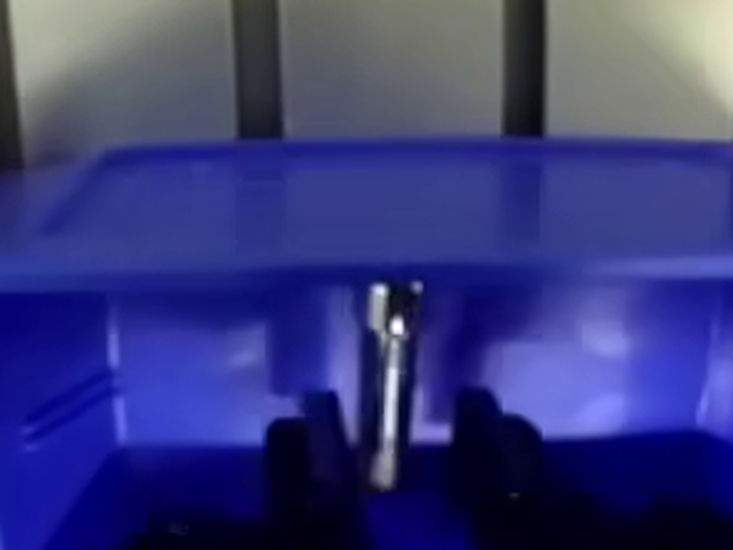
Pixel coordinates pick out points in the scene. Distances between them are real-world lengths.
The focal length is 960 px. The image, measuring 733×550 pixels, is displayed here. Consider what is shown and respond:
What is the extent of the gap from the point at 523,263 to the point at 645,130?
0.087 m

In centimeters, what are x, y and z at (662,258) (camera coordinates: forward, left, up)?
(10.9, -3.5, 0.2)

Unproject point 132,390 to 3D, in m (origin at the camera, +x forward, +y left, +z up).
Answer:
(0.187, 0.047, -0.023)

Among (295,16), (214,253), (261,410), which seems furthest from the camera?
(261,410)

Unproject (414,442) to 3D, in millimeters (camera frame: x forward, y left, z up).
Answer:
(196, -10, -35)

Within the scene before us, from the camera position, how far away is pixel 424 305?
188 mm

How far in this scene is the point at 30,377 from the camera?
162 mm

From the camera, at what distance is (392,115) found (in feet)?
0.580

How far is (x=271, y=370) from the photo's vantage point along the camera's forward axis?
0.188 meters

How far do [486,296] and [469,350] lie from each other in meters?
0.012

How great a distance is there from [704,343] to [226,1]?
0.396ft

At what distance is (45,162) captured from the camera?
0.565 feet

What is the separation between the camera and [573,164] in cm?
16.9

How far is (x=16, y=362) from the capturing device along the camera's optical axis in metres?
0.158

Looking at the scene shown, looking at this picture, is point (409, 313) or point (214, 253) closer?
point (214, 253)

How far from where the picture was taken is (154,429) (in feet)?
0.623

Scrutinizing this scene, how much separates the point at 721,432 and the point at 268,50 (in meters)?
0.126

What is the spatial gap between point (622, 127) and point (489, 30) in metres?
0.033

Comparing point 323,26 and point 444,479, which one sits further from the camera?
point 444,479

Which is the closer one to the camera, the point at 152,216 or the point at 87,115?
the point at 152,216

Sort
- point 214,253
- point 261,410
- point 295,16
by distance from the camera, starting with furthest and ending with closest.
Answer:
point 261,410
point 295,16
point 214,253

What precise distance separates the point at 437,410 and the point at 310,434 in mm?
43

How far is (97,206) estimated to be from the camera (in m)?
0.131
